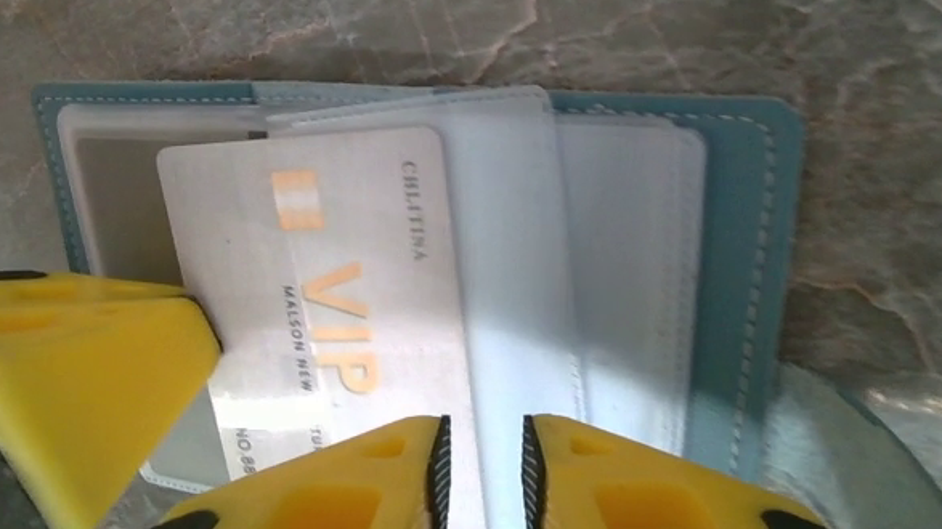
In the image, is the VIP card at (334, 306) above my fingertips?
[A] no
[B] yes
B
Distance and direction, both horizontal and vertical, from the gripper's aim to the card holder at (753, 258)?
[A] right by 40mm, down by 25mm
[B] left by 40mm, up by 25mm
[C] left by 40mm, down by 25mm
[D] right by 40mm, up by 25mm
D
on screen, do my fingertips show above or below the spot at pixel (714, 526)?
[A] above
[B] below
A
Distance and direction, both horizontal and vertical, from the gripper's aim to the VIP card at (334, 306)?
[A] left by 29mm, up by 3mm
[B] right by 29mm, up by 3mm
A
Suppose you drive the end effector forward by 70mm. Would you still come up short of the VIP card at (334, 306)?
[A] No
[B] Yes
A
